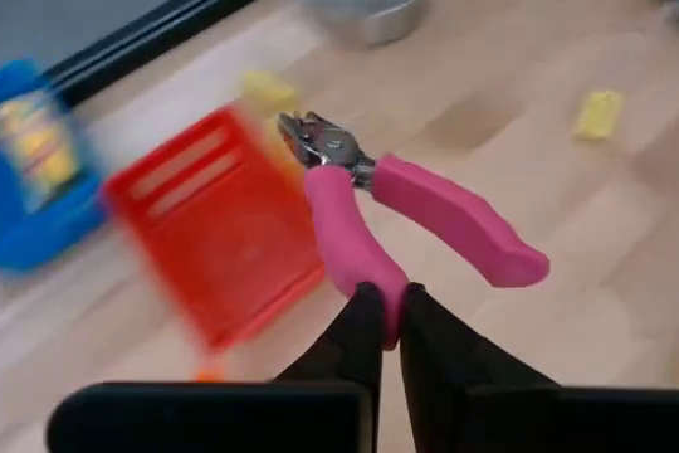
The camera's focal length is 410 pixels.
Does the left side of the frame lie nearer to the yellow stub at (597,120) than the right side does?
No.

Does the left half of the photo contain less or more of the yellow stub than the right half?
Less.

